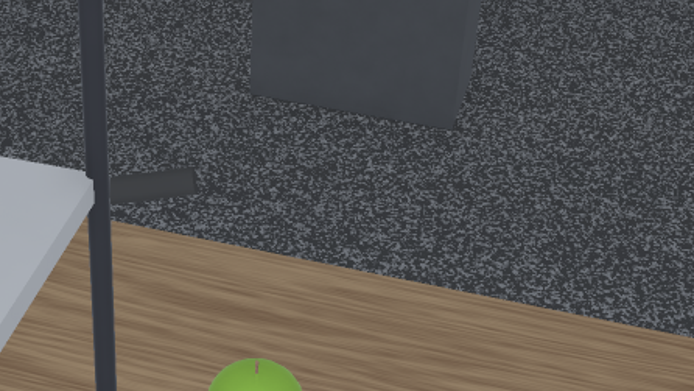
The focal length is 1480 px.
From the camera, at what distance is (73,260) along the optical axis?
1.240m

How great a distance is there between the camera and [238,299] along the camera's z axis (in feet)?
3.977

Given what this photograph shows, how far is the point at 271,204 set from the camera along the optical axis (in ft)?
8.285

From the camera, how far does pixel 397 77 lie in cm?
272.0

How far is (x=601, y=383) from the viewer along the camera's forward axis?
1.158 metres

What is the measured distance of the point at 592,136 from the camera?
9.099 feet

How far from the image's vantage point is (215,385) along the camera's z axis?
41.10 inches

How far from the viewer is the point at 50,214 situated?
904mm

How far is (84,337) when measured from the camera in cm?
116.0
